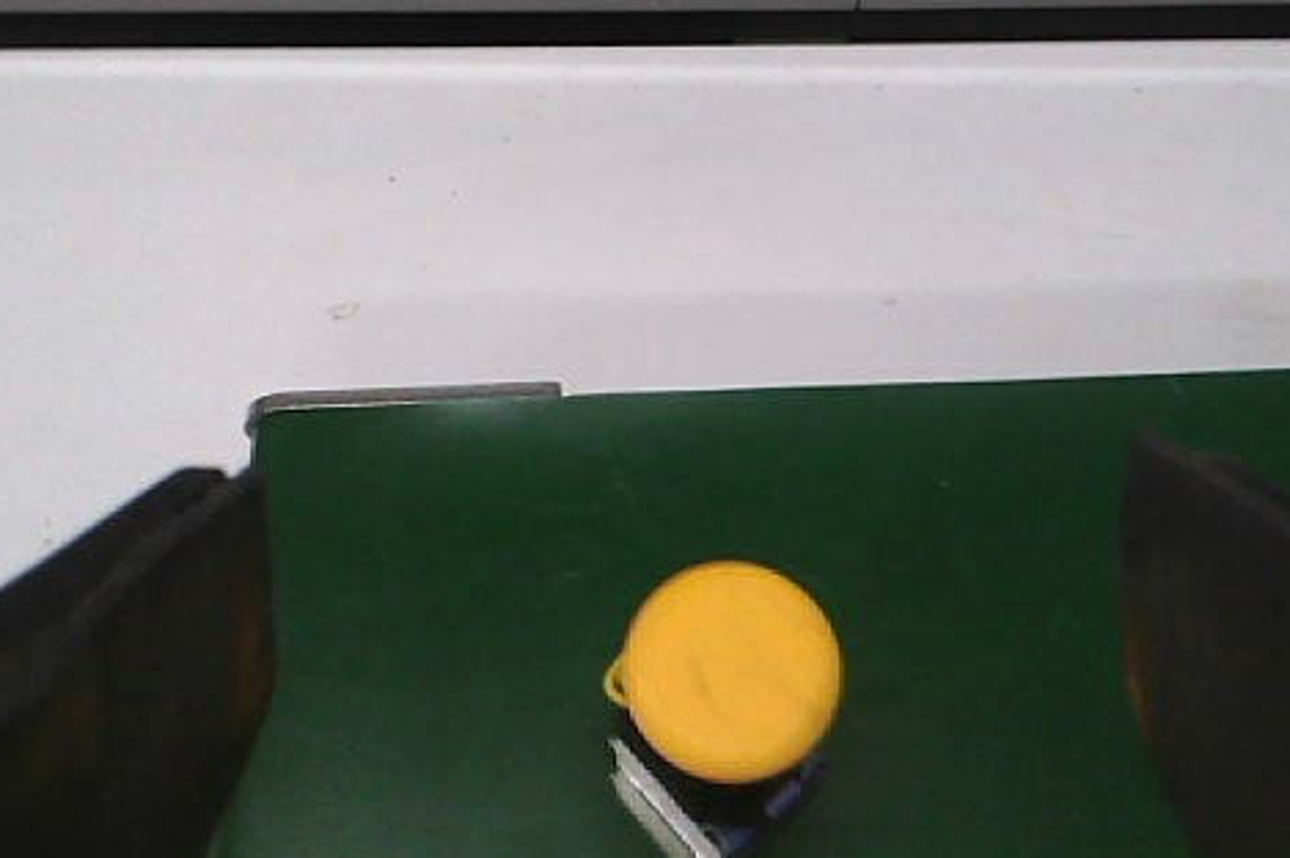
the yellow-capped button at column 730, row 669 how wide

~4.1 centimeters

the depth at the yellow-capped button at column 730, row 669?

~24.8 centimeters

